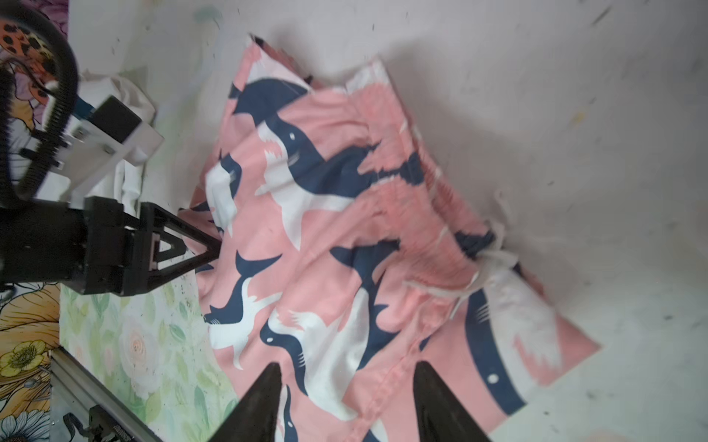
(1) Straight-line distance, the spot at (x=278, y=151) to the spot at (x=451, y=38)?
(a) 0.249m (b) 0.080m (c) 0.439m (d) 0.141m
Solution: (d) 0.141m
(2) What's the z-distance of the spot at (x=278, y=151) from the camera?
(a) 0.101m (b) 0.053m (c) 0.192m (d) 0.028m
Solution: (c) 0.192m
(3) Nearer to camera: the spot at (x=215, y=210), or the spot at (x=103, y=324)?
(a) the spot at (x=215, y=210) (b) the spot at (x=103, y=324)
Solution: (a) the spot at (x=215, y=210)
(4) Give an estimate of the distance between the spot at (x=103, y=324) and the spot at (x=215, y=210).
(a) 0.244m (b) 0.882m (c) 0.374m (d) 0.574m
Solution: (c) 0.374m
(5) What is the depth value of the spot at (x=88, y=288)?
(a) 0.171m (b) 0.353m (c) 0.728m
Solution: (a) 0.171m
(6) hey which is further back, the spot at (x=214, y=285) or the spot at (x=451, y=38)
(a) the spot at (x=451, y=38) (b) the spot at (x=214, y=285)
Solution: (b) the spot at (x=214, y=285)
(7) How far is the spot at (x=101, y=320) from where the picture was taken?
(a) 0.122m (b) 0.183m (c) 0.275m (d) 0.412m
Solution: (d) 0.412m
